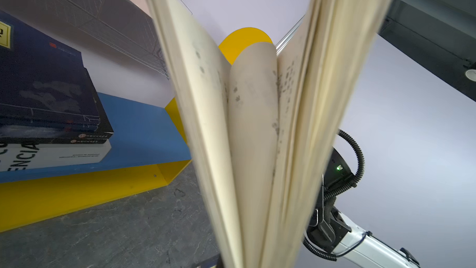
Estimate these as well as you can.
(1) Would nudging the camera rightward bring the navy book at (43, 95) closer to the middle of the view? Answer in JSON.
Solution: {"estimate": "no"}
(2) If this picture were projected onto a translucent screen, which side would the navy book be on for someone watching from behind it: right or left? Answer in JSON.
Solution: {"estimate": "right"}
